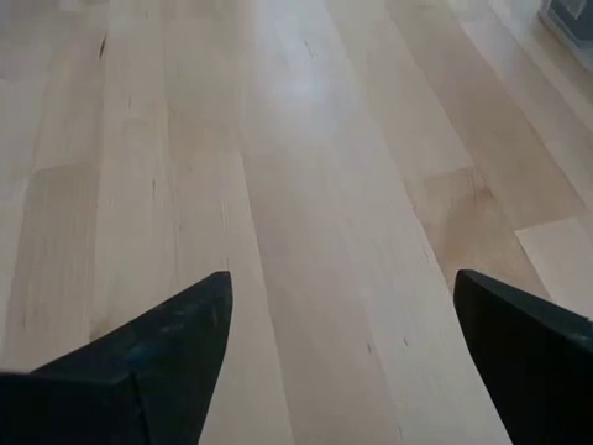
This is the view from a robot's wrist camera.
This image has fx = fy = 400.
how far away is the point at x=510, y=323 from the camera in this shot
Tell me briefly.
It's roughly 0.082 metres from the lens.
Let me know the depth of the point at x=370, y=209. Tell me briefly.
Estimated at 0.236 metres.
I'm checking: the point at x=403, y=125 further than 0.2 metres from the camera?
Yes.
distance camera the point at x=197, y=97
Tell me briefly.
It's roughly 0.300 metres from the lens.
